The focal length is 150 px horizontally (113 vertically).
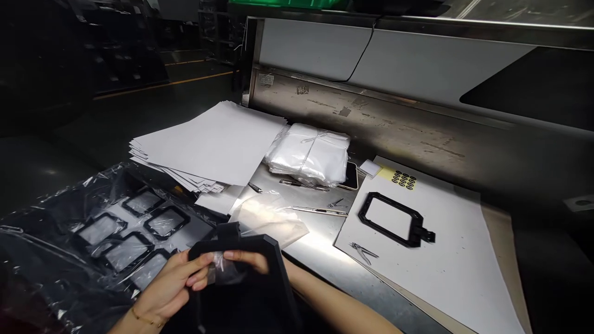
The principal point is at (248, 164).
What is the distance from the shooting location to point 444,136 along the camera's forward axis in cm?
43.0

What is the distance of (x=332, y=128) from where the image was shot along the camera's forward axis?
600 mm

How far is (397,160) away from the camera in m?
0.554

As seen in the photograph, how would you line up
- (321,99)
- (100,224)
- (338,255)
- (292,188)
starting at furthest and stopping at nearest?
(100,224) → (321,99) → (292,188) → (338,255)

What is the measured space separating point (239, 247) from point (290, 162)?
0.305 meters

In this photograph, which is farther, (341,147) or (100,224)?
(100,224)

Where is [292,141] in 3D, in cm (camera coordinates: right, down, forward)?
(14.6, -9.9, 48.6)

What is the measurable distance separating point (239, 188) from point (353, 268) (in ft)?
1.119

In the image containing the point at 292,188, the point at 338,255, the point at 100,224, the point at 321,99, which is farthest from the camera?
the point at 100,224

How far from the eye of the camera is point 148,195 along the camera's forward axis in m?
0.719

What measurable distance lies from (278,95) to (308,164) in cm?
42.3

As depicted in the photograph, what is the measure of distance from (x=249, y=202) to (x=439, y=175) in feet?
2.288

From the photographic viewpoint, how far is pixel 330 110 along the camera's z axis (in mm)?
543

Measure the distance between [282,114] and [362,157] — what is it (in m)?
0.400

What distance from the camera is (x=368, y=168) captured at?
0.522m

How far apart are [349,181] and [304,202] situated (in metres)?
0.184

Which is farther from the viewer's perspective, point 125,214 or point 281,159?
point 125,214

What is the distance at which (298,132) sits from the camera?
0.521 m

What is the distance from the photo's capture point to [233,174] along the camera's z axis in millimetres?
405

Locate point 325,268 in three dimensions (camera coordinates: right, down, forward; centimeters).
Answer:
(16.4, 29.5, 31.0)

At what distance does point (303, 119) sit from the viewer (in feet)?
2.080

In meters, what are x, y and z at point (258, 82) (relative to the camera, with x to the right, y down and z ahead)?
(0.041, -0.452, 0.614)
